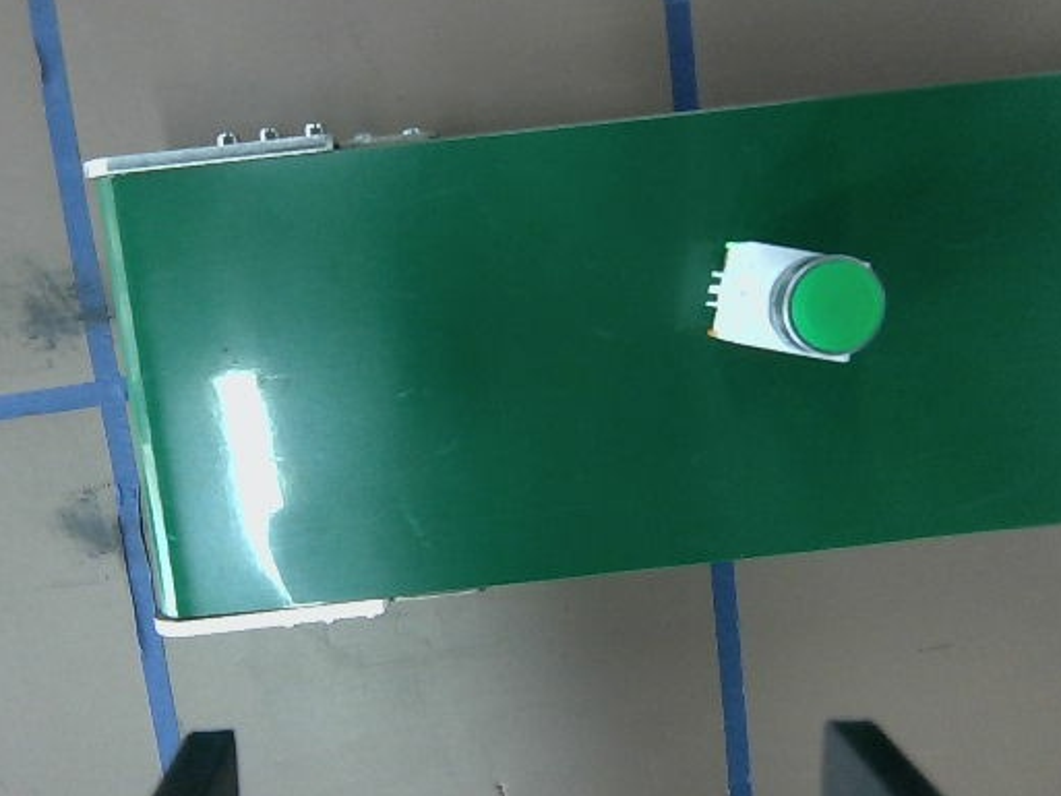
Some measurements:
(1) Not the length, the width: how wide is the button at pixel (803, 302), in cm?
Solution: 2.7 centimetres
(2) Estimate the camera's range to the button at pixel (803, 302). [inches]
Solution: 10.5 inches
